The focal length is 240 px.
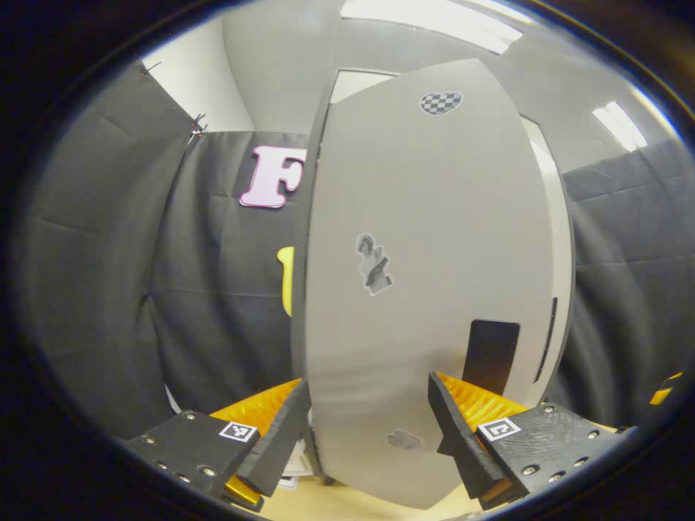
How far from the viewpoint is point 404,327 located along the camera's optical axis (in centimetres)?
19.5

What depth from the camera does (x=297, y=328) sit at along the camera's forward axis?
269mm

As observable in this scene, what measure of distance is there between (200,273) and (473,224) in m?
0.816

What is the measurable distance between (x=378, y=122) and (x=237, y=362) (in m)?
0.838

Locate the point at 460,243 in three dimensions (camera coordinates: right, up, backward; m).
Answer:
(0.091, 0.016, -0.170)

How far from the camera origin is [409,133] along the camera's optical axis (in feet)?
0.686

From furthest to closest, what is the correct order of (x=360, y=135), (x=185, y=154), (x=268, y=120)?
(x=268, y=120), (x=185, y=154), (x=360, y=135)

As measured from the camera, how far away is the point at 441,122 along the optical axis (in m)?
0.184

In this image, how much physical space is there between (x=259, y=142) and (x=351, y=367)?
3.533ft

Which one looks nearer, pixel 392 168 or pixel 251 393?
pixel 392 168

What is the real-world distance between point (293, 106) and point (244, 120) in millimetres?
537

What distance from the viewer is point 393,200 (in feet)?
0.705

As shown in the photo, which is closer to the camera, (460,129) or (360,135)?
(460,129)

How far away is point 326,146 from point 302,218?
4.85 inches

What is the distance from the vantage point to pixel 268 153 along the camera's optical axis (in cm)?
87.3

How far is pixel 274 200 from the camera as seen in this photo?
2.745 ft

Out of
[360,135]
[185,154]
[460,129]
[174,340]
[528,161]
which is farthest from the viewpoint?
[185,154]

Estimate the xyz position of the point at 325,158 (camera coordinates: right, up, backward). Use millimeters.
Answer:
(-31, 155, -283)

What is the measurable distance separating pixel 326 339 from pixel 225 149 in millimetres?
1034

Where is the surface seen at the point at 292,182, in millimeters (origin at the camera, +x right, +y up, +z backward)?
(-224, 357, -872)

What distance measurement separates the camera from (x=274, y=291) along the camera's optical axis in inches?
29.84

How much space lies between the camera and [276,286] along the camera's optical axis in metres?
0.763

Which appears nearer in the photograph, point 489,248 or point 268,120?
point 489,248
